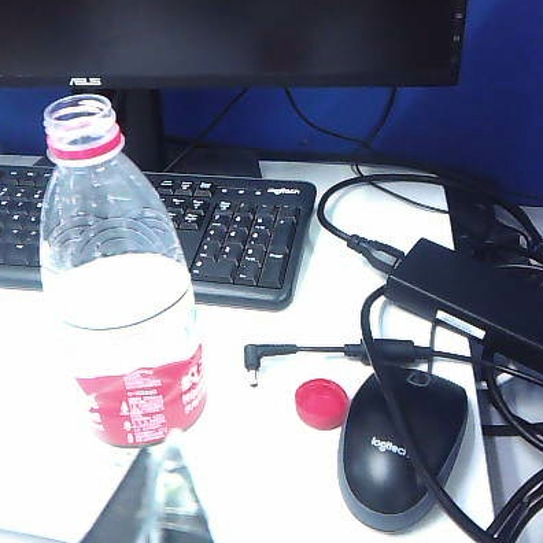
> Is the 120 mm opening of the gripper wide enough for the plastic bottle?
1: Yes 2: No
1
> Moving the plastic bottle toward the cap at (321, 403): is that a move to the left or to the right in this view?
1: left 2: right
2
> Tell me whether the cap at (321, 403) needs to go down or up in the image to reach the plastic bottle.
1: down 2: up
2
